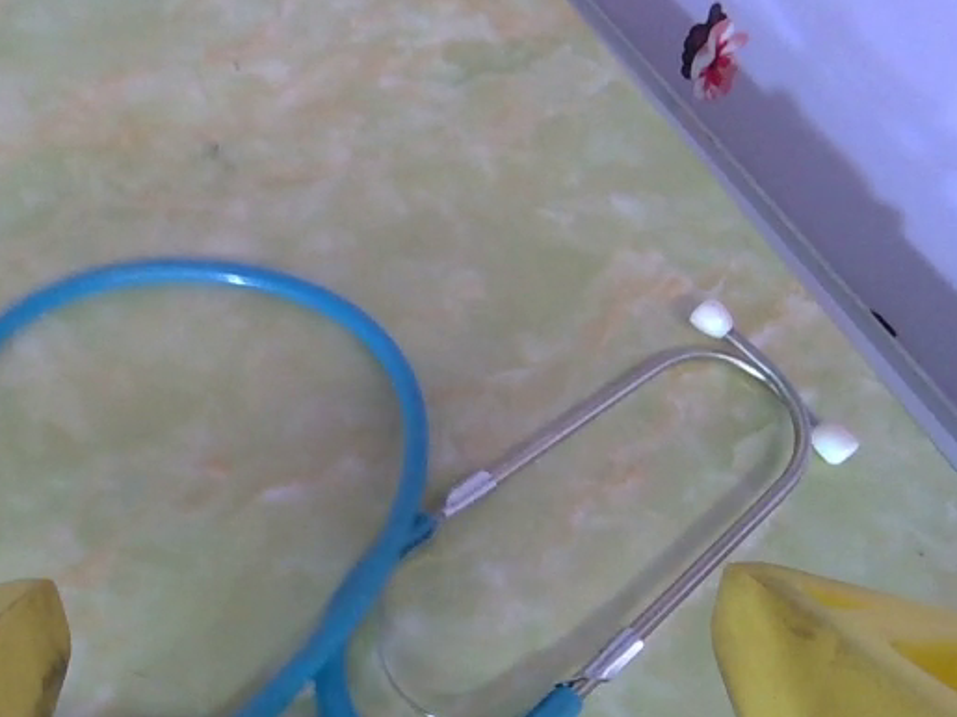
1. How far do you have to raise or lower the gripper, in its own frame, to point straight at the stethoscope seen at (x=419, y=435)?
down by 2in
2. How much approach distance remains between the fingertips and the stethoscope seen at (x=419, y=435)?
~5in
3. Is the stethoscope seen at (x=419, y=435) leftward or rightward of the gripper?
right
